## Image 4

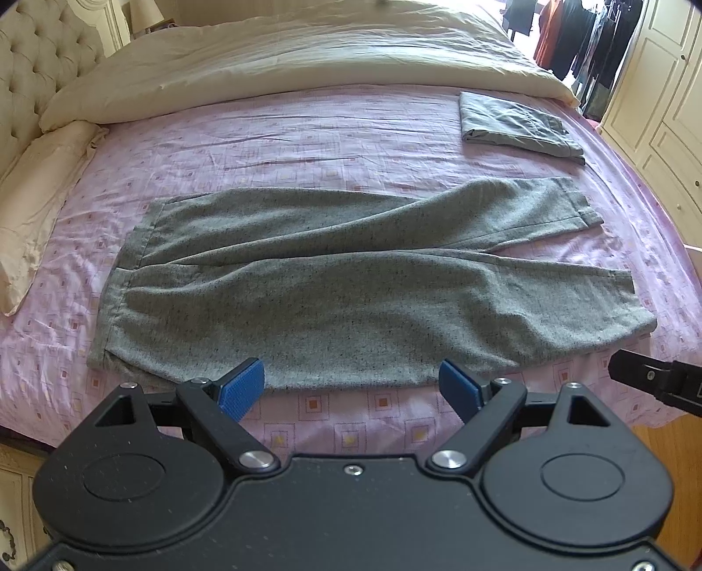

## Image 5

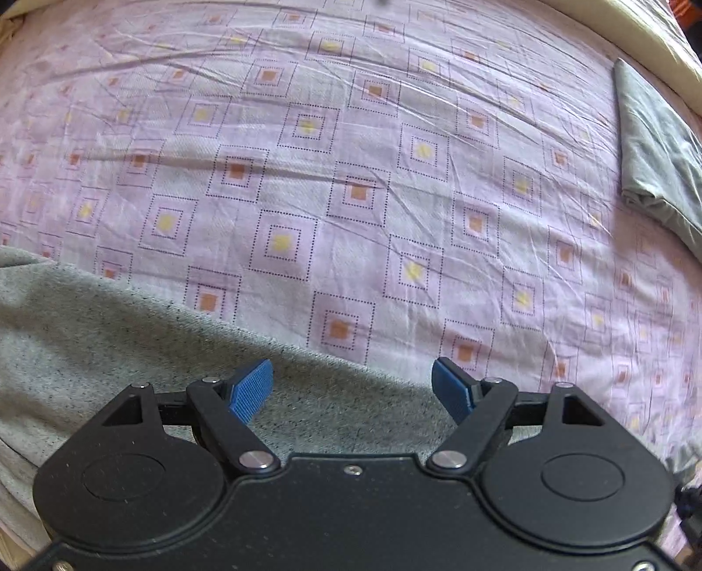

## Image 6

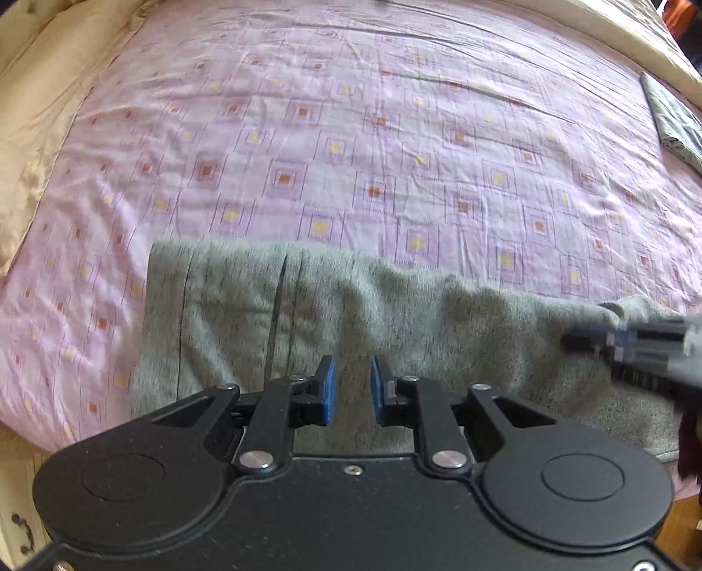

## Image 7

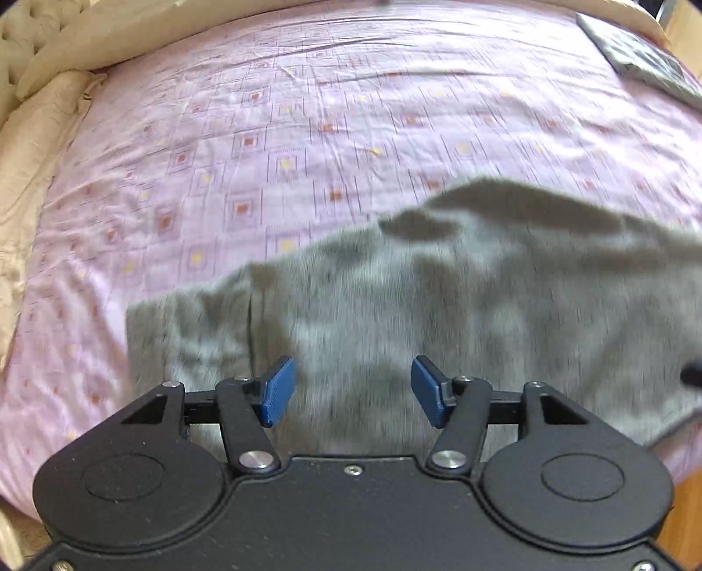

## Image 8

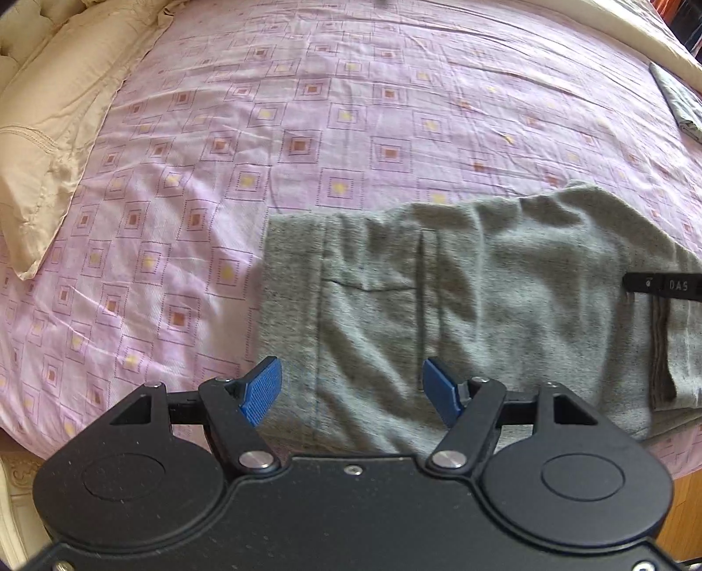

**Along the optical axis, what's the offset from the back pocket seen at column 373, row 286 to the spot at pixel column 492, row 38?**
~13.6 cm

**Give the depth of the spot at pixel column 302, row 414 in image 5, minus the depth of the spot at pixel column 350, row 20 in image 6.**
-17.1 cm

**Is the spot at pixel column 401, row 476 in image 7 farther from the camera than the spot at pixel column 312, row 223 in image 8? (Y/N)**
N

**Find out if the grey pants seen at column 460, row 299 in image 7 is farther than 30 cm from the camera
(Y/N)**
N

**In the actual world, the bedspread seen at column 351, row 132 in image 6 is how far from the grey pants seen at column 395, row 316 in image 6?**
~19.2 cm

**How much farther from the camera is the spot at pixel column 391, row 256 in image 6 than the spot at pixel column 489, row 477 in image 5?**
21.7 cm

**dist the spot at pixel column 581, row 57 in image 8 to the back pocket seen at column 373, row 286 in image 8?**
~57.5 cm

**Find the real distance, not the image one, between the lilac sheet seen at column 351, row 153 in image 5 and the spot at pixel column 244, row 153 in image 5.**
~7.8 cm

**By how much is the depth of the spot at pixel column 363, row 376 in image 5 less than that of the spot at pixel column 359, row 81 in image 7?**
12.5 cm

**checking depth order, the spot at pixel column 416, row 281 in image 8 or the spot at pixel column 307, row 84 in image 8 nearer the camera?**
The spot at pixel column 416, row 281 in image 8

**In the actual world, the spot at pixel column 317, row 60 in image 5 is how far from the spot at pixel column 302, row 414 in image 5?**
~27.8 cm

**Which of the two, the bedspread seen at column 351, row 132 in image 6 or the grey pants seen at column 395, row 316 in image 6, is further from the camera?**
The bedspread

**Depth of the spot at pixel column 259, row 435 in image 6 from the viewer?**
~6.9 cm

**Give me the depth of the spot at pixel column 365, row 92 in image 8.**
~30.5 cm

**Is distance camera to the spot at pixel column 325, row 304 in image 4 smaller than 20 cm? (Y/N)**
N

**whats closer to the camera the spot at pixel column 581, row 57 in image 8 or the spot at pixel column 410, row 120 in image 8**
The spot at pixel column 410, row 120 in image 8

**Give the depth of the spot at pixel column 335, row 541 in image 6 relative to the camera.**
~4.1 cm

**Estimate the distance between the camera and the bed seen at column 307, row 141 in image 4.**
~62.9 cm

